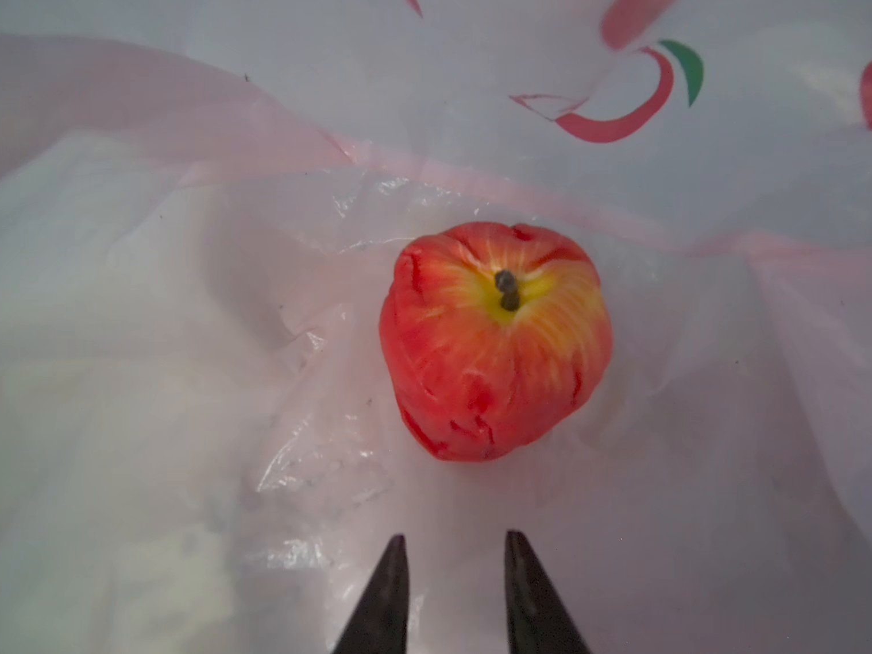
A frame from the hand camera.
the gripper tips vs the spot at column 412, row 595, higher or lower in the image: higher
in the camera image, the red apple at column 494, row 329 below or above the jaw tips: above
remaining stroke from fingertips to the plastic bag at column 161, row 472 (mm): 47
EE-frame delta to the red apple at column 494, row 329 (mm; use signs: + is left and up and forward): (-14, +36, +41)
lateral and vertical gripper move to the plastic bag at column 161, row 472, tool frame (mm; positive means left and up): (+107, -22)
